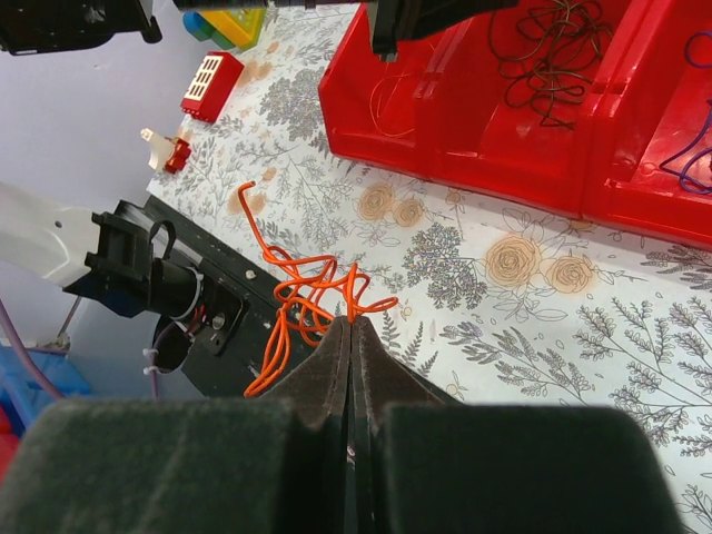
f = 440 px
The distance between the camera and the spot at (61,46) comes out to 0.22 m.
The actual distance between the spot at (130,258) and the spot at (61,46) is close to 0.25 m.
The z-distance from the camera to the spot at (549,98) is 0.34 m.
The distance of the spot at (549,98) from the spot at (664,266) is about 0.16 m.
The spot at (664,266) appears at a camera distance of 0.26 m.
